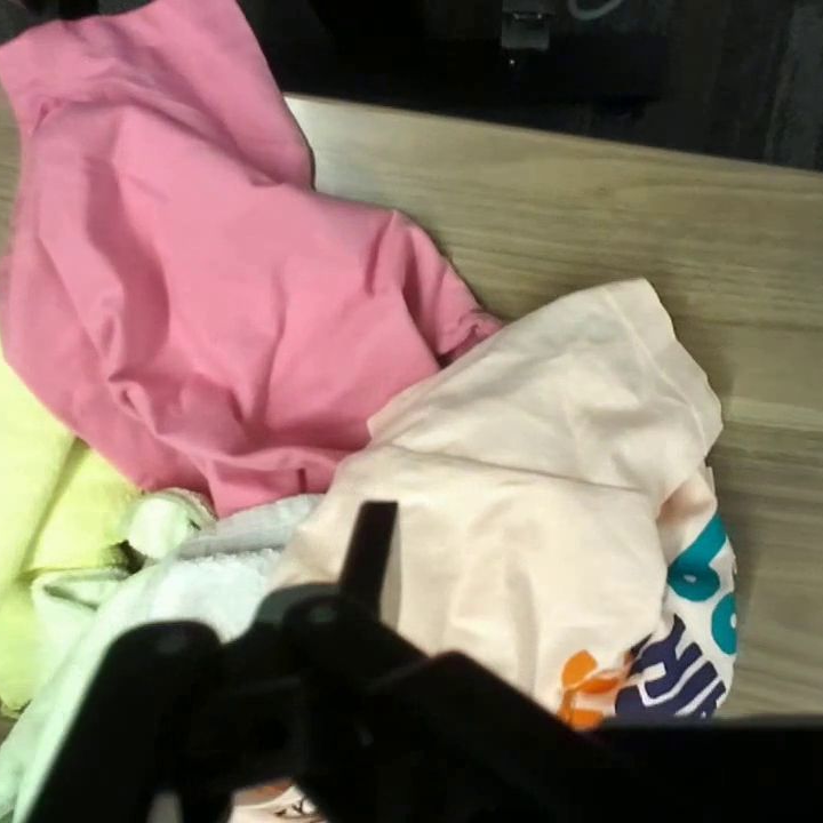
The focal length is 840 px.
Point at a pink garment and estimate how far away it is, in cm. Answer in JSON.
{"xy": [229, 304], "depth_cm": 36.2}
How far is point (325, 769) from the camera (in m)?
0.115
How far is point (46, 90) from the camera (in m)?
0.369
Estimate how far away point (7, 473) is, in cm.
37.1
